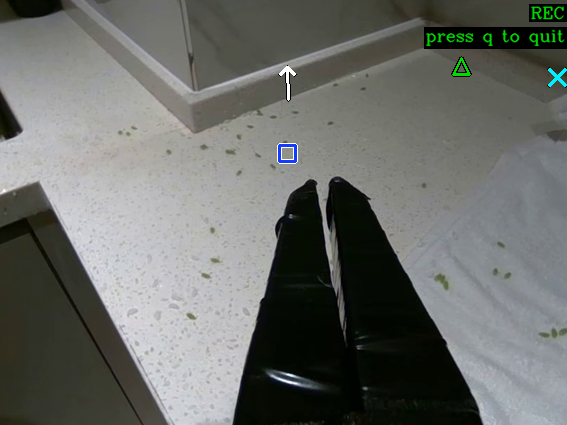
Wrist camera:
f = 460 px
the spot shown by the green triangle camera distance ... 67 cm
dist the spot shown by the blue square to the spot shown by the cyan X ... 37 cm
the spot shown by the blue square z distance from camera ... 52 cm
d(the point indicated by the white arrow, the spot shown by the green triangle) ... 28 cm
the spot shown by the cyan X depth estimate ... 58 cm
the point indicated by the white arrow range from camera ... 59 cm
